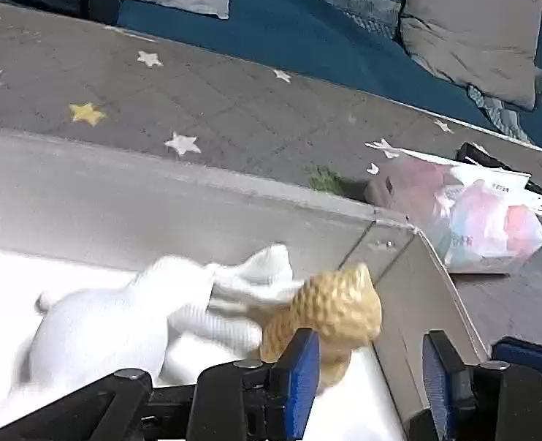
The spot at [226, 336] and the spot at [380, 41]: how much farther off is the second one (cm)? Number only.
147.6
The spot at [331, 350] and the spot at [301, 235]: how much farther off is the second one (cm)? Number only.
4.8
The spot at [363, 325] and the spot at [283, 18]: how much farther off is the second one (cm)? Number only.
130.2
Estimate depth: the spot at [323, 257]. Use cm. Number only.
29.7
